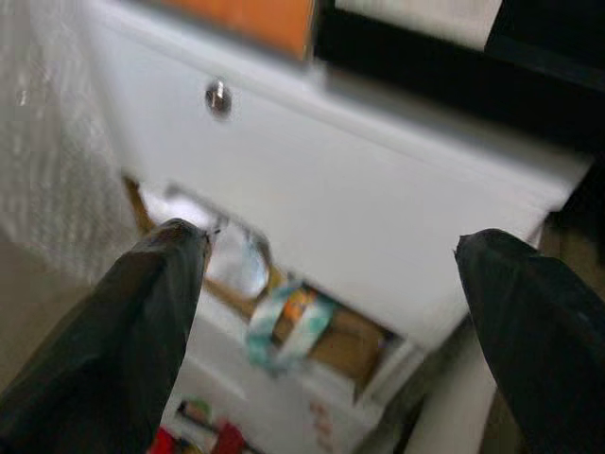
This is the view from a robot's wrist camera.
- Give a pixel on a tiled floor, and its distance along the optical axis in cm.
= Not found
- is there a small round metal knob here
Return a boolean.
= True
